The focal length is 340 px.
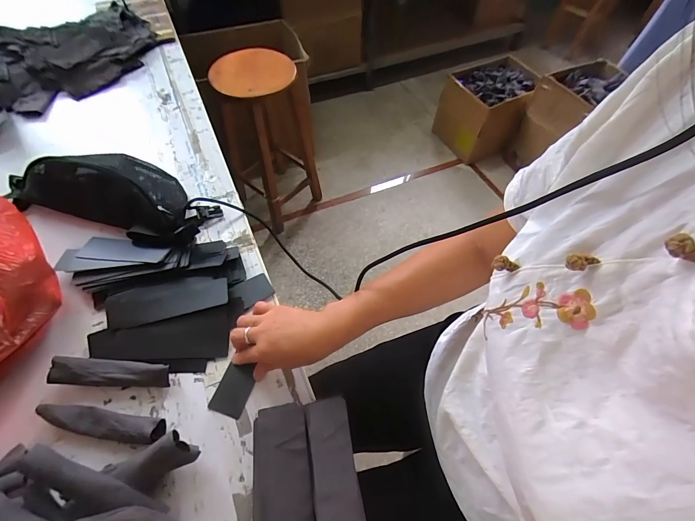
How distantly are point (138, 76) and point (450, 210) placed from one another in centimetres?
123.3

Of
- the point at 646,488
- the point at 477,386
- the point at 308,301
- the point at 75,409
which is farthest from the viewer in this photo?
the point at 308,301

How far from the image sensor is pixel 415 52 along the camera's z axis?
6.859ft

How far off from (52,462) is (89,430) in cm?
6.8

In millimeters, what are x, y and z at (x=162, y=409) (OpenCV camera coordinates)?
(-239, 192, 445)

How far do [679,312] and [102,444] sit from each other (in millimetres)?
565

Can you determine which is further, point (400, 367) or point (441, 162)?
point (441, 162)

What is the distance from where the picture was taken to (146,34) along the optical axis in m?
0.86

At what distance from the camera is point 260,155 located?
1.39 meters

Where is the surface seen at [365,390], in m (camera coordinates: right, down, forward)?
(0.030, 0.218, 0.578)

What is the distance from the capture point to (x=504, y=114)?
1.62 m

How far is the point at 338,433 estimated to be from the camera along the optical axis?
0.39 m

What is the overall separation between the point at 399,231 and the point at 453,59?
1434 millimetres

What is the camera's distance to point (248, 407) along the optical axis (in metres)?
0.45

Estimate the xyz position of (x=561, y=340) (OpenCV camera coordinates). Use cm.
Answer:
(14.7, 5.5, 23.7)

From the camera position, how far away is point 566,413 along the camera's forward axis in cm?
22.3

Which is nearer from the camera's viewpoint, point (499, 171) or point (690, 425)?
point (690, 425)

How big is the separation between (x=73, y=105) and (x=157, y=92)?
0.571 ft

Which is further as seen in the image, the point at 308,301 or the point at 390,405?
the point at 308,301

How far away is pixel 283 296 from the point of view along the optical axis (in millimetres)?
1382

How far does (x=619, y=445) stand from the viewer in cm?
19.1

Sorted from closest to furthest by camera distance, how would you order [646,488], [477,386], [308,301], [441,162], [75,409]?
[646,488] < [477,386] < [75,409] < [308,301] < [441,162]

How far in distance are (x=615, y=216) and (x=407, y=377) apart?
427 millimetres
